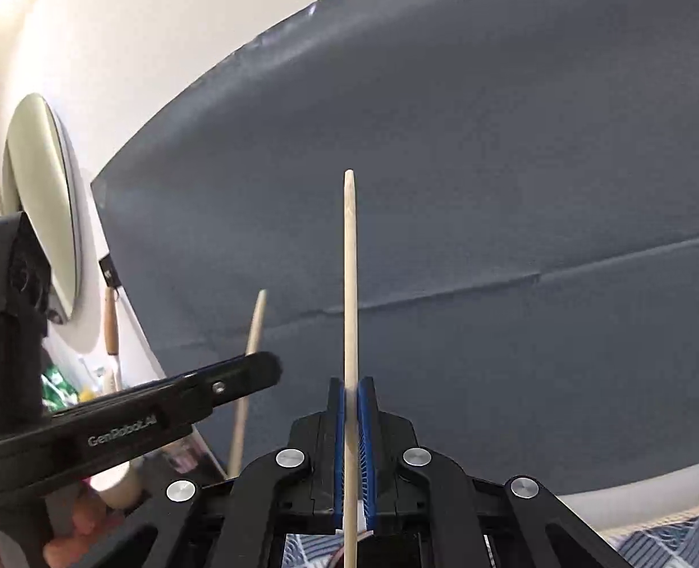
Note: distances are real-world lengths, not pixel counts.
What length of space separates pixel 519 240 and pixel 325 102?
20.6 centimetres

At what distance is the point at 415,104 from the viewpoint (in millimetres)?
261

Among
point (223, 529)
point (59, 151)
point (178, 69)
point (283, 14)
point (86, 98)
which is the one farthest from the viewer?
point (59, 151)

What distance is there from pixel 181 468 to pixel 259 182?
54.3 centimetres

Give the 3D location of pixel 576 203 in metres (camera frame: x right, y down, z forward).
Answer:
(0.182, -0.067, 0.236)

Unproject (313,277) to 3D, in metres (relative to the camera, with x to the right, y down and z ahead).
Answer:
(-0.036, -0.007, 0.351)

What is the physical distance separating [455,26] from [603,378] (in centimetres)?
34.3

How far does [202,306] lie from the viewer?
0.432 metres

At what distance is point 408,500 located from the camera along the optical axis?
6.8 centimetres

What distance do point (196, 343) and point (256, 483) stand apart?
0.451 m

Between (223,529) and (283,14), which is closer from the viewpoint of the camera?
(223,529)

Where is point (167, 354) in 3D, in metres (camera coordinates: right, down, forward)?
(-0.297, 0.111, 0.512)

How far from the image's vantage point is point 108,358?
0.486 m

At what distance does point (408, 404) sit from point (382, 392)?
0.103 feet

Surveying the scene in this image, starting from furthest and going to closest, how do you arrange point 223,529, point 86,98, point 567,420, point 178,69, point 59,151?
point 59,151 → point 86,98 → point 178,69 → point 567,420 → point 223,529

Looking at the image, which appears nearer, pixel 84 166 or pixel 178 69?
pixel 178 69

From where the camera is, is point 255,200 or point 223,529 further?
point 255,200

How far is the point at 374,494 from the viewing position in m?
0.068

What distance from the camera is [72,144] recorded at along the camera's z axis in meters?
0.461

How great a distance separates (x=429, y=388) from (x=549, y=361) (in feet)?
0.411

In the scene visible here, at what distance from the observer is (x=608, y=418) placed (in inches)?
10.82

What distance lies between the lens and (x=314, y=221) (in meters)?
0.331

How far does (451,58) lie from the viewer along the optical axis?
0.772ft
